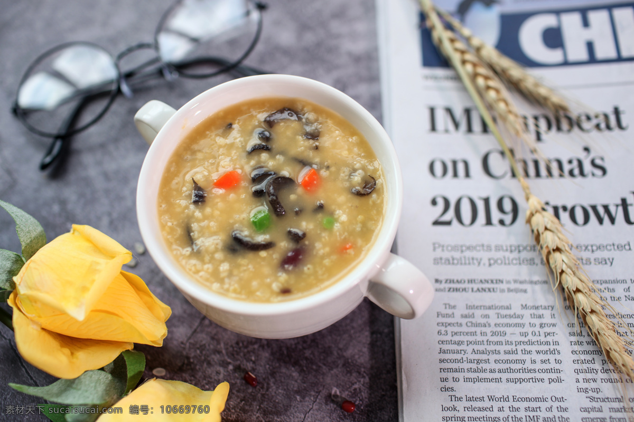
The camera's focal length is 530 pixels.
Question: Measure how far the cup rim located at (x=246, y=305) and the sliced black mushroom located at (x=250, y=241) are from each other. Use millimetres. Answer in JSON.
Answer: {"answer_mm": 30}

Question: Need to know how long the sliced black mushroom located at (x=250, y=241) is before moving on. Use millimetres. Answer in JSON.
Answer: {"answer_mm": 18}

Question: Width of the yellow rose located at (x=82, y=305) please. Use millimetres. Answer in JSON.
Answer: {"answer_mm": 68}

Question: Exceeds 50mm in width: the cup rim? Answer in JSON.
Answer: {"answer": true}

